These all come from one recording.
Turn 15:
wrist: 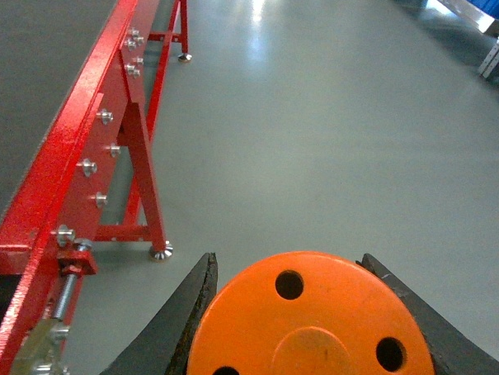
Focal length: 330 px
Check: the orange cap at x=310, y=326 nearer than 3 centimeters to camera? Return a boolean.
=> false
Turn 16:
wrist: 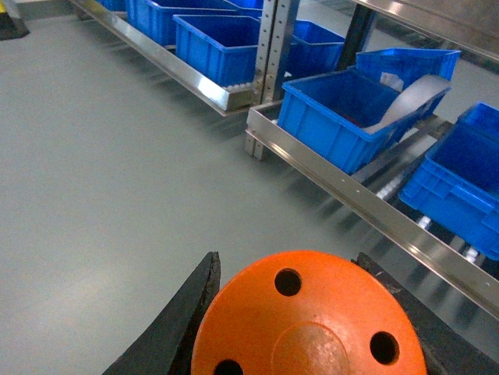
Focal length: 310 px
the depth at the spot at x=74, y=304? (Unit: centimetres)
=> 98.4 centimeters
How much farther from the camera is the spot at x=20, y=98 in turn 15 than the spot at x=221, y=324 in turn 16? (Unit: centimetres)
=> 33.5 centimeters
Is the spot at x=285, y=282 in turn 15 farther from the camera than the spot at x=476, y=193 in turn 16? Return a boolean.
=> false
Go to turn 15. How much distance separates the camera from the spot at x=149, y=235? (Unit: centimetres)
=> 106.1 centimeters
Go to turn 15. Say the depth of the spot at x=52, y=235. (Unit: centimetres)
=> 28.4 centimeters
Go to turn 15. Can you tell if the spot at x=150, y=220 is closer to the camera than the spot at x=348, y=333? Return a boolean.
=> false
